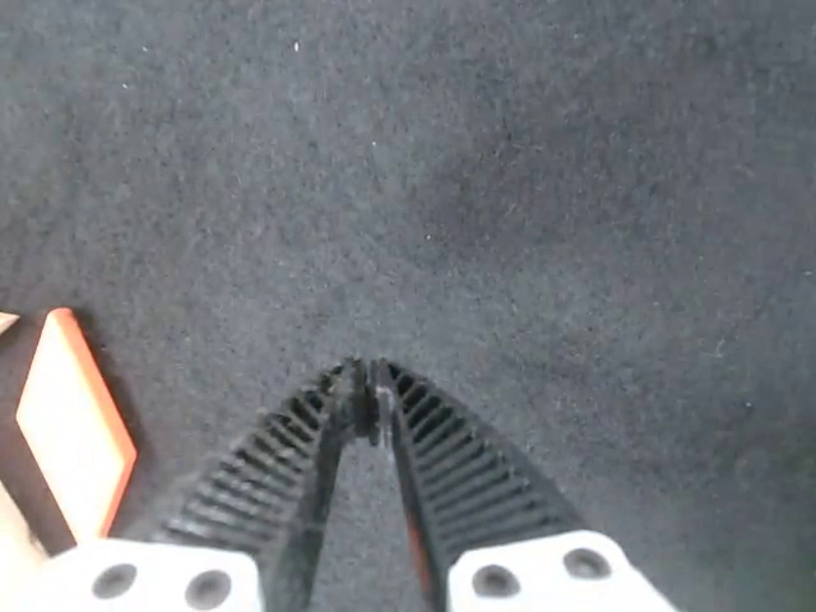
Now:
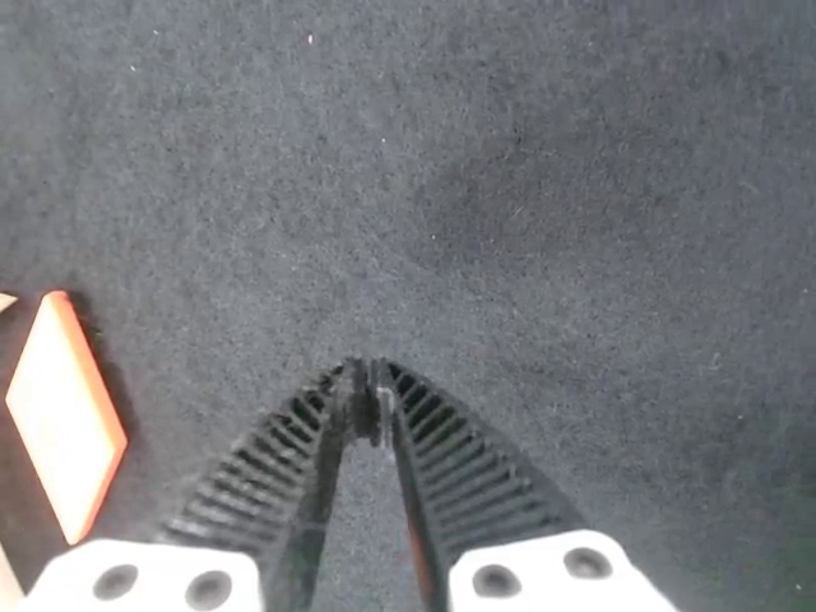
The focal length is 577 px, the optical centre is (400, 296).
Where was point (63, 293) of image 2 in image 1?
[67, 310]
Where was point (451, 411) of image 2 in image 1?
[450, 411]
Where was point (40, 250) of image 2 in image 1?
[43, 269]
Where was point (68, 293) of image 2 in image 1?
[72, 310]
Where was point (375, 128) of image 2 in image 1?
[365, 131]
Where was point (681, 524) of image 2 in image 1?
[694, 515]
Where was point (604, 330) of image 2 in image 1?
[605, 322]
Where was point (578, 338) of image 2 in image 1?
[579, 331]
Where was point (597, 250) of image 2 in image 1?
[593, 242]
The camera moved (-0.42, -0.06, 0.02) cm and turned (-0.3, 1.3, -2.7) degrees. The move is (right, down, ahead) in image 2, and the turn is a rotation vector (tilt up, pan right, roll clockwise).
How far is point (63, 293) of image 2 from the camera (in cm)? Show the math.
Match in image 1: (67, 310)
Lens distortion: small
With the camera's turn undone = (67, 310) rotated by (0.3, -1.3, 2.7) degrees = (49, 291)
Shift in x = 49 - 63 = -14 px
Pixels from centre = 49 - 400 = -351 px
Depth = (focal length * move right - pixels from centre * move ahead) / shift = (577 * (-0.42) - (-351) * 0.02) / (-14) = (-242.34 - (-7.02)) / (-14) = -235.32 / (-14) = 16.8 cm
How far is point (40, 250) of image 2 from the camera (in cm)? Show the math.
Match in image 1: (43, 269)
Lens distortion: small
With the camera's turn undone = (43, 269) rotated by (0.3, -1.3, 2.7) degrees = (26, 248)
Shift in x = 26 - 40 = -14 px
Pixels from centre = 26 - 400 = -374 px
Depth = (focal length * move right - pixels from centre * move ahead) / shift = (577 * (-0.42) - (-374) * 0.02) / (-14) = (-242.34 - (-7.48)) / (-14) = -234.86 / (-14) = 16.8 cm
